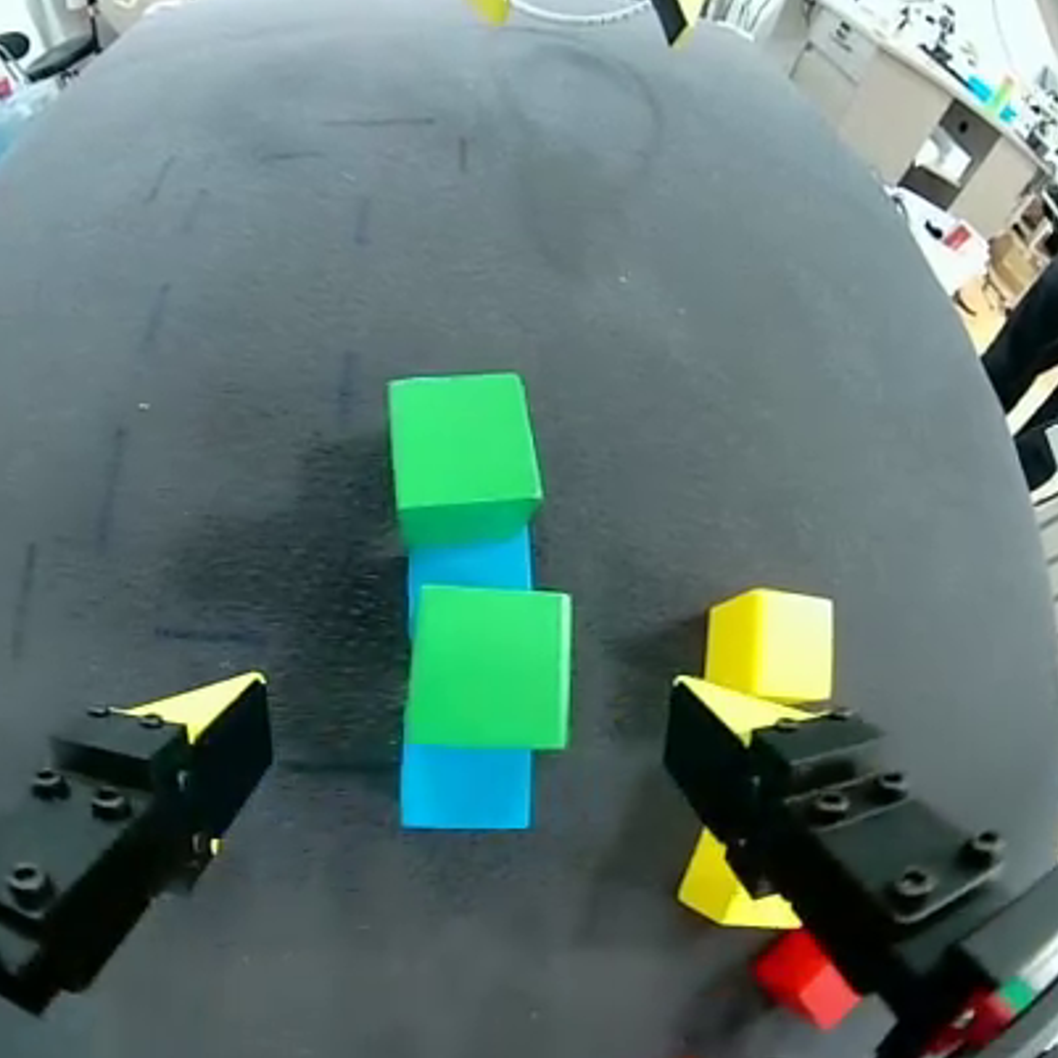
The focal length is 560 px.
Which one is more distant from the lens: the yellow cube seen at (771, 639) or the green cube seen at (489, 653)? yellow cube
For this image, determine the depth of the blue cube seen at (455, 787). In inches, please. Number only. 5
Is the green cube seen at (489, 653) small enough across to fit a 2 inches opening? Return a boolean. True
